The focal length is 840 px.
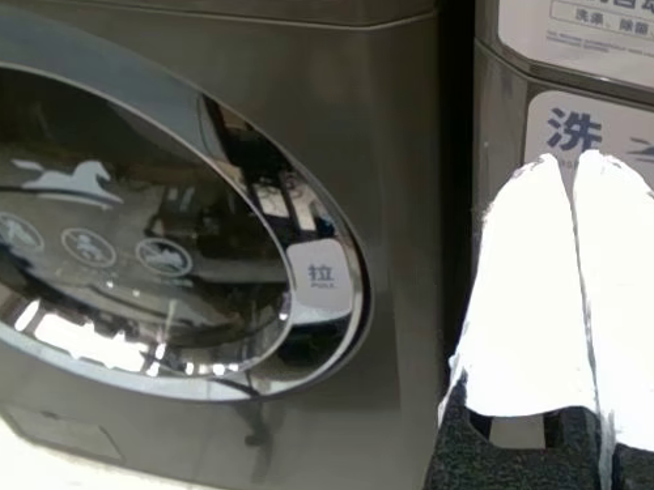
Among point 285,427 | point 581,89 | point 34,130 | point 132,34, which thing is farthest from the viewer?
point 285,427

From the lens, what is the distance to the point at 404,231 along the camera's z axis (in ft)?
2.394

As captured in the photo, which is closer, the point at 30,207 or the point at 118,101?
the point at 118,101

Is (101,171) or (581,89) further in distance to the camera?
(101,171)

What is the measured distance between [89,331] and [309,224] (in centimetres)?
35.5

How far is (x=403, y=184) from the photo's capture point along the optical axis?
0.684 meters

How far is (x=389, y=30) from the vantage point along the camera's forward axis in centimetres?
56.4

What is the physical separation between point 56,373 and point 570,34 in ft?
2.733

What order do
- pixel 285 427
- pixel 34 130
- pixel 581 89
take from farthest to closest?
pixel 285 427 > pixel 34 130 > pixel 581 89

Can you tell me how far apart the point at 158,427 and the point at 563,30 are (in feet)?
2.787

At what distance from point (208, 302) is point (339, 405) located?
203 millimetres

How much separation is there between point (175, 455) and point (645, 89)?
0.920m

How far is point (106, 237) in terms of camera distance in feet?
2.796

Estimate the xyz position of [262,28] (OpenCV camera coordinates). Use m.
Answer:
(-0.042, -0.146, 0.584)

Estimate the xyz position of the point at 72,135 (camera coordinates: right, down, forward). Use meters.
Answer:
(-0.207, -0.093, 0.759)

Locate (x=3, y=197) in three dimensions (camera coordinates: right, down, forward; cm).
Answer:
(-29.2, -4.5, 85.5)

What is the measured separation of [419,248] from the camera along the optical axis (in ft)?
2.470

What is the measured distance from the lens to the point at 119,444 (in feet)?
4.090

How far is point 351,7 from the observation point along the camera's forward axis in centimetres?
55.0

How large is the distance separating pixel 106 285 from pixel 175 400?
0.734 feet

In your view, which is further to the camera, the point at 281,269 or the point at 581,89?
the point at 281,269

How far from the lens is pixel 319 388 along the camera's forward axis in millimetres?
968

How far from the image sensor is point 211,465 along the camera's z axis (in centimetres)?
122.0
